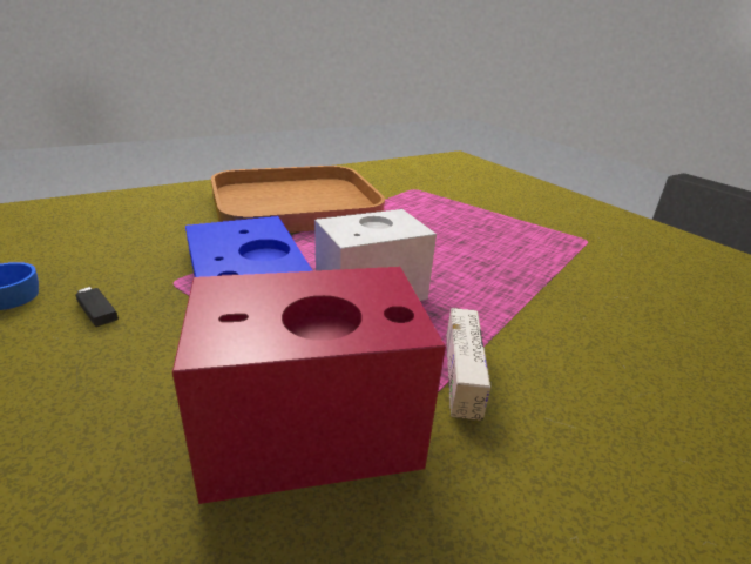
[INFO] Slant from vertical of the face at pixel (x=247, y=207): 90°
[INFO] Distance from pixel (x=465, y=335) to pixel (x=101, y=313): 22.1 cm
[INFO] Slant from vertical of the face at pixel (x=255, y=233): 90°
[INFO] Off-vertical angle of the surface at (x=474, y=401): 0°
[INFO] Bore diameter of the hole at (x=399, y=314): 1.3 cm
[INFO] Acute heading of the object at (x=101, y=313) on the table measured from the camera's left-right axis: 47°
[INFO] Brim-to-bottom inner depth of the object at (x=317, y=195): 1.5 cm
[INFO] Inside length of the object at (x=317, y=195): 15.3 cm
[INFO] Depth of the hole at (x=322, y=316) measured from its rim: 1.1 cm
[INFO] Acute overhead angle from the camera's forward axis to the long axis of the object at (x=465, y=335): 4°
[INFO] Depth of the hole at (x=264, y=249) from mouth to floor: 0.8 cm
